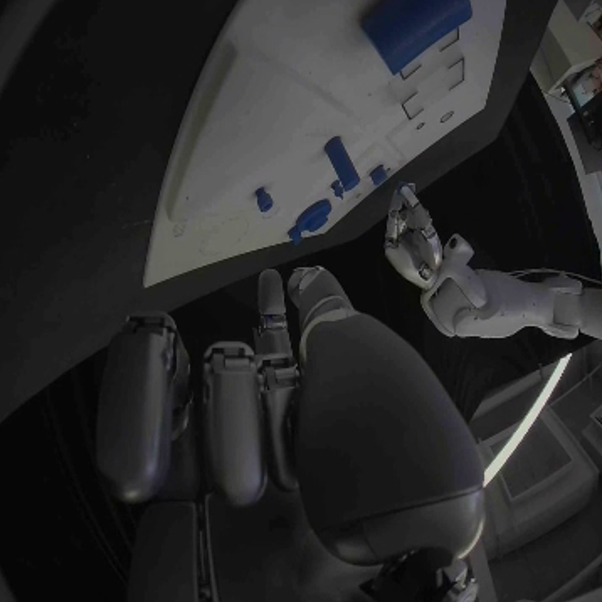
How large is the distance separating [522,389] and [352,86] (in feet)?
10.411

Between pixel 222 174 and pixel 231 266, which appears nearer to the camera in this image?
pixel 222 174

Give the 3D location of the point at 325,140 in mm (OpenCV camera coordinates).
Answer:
(19, -110, 176)

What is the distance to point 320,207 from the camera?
0.329m

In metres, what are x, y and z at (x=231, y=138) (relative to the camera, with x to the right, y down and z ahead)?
(-0.043, -0.079, 0.122)

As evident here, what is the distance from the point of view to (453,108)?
218mm

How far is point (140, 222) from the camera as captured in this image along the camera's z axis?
15.6 centimetres

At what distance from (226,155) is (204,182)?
22 millimetres

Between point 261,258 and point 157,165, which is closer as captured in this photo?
point 157,165

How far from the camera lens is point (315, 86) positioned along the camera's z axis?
0.126 meters

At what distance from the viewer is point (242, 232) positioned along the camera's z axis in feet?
0.911

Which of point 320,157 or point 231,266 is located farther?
point 231,266

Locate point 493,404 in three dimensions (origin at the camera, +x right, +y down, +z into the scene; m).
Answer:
(2.416, 0.986, 2.048)

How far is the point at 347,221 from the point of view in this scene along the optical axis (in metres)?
0.553

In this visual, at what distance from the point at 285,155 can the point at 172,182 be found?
8.5cm

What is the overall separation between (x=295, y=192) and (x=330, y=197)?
0.392 ft

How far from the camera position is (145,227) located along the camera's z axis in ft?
0.540

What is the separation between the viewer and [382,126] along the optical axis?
217 mm

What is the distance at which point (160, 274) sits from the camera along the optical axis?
228mm

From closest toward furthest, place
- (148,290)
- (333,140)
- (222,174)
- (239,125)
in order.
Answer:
(239,125) < (222,174) < (333,140) < (148,290)

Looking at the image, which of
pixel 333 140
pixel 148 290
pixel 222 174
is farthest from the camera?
pixel 148 290

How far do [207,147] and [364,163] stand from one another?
0.217 meters

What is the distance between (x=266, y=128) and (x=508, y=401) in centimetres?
322.7
